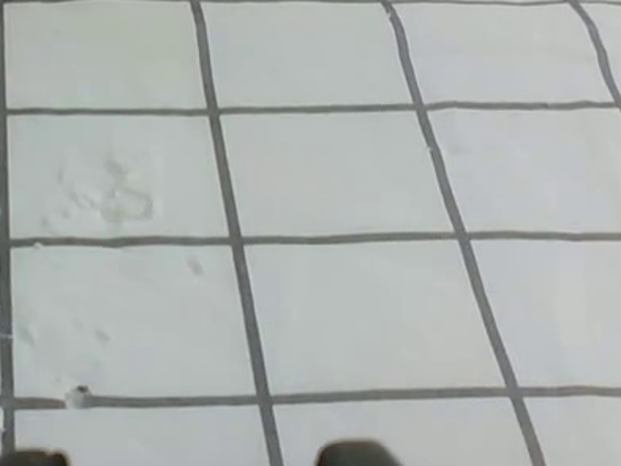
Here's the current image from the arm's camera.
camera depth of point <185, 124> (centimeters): 31.6
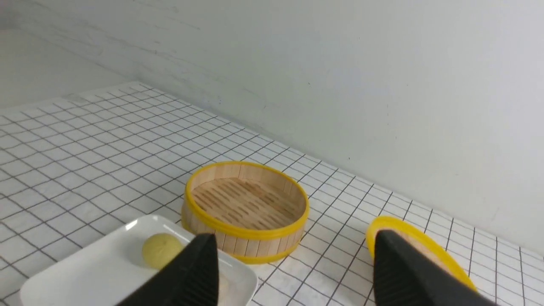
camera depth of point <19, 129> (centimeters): 83.8
